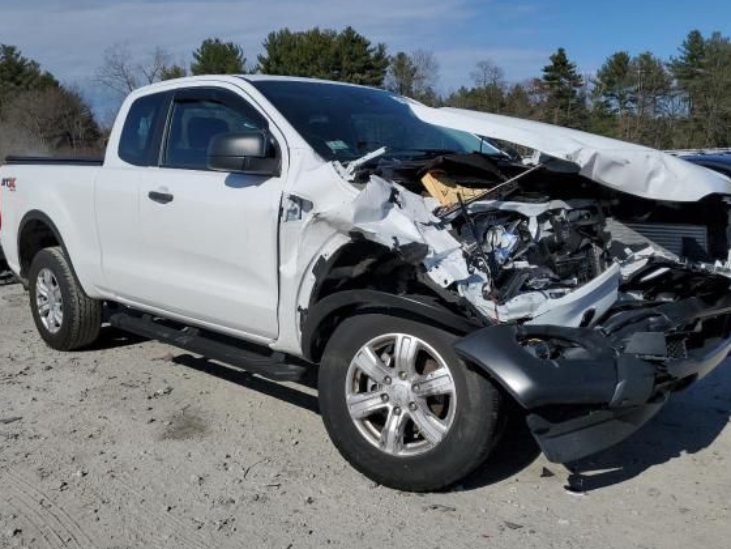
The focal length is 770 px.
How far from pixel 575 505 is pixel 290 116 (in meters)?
2.48

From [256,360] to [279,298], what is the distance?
415 mm

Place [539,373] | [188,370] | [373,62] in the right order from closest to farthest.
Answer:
[539,373], [188,370], [373,62]

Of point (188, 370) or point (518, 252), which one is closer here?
point (518, 252)

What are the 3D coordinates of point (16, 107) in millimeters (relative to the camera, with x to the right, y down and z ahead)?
(-22027, -10500, 48032)

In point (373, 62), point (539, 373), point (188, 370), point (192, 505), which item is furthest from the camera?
point (373, 62)

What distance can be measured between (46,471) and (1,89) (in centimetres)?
5959

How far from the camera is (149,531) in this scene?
10.9ft

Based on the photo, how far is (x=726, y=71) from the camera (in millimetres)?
45531

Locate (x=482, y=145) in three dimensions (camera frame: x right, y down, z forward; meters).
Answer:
(0.75, -0.83, 4.96)

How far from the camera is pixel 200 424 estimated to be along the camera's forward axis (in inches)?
181

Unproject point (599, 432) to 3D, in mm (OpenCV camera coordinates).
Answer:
(968, 650, 3193)

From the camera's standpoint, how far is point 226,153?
12.8ft

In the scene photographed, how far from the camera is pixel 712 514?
3.46m

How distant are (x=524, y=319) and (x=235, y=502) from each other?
5.18 ft

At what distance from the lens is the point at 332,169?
3.80 m

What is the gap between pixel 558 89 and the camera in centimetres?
4842

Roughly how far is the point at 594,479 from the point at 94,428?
2.85m

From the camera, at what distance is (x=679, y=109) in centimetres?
4734

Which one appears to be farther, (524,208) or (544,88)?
(544,88)

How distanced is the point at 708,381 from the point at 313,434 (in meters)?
2.84

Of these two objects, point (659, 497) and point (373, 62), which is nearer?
point (659, 497)

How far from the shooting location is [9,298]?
913cm
